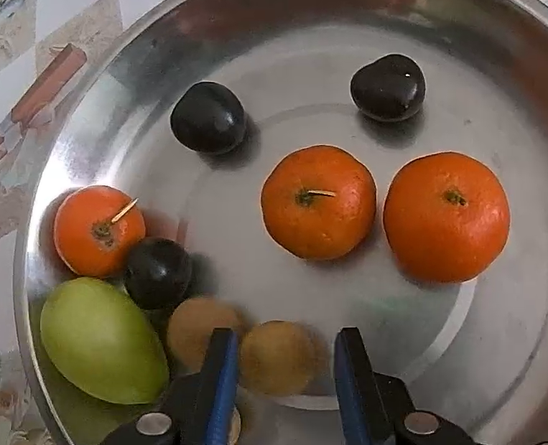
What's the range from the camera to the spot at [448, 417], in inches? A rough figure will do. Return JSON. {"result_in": 5}
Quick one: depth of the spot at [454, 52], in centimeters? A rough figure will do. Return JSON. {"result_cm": 15}
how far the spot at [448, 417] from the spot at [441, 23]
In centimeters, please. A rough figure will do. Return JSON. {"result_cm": 14}
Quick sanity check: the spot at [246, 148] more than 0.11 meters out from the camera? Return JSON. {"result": true}
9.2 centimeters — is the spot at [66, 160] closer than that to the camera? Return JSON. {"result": false}
